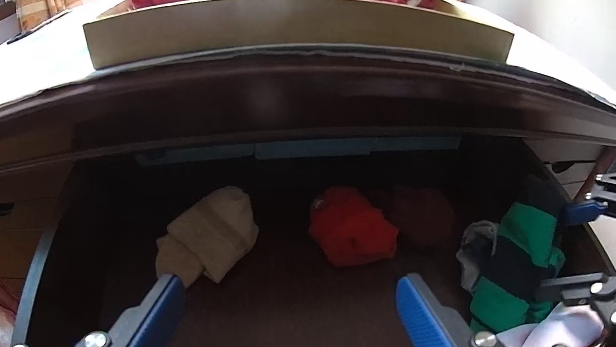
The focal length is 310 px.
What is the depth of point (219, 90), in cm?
15.4
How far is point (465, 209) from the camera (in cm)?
27.3
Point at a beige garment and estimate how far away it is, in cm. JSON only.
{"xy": [219, 229], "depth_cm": 21.5}
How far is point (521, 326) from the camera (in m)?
0.154
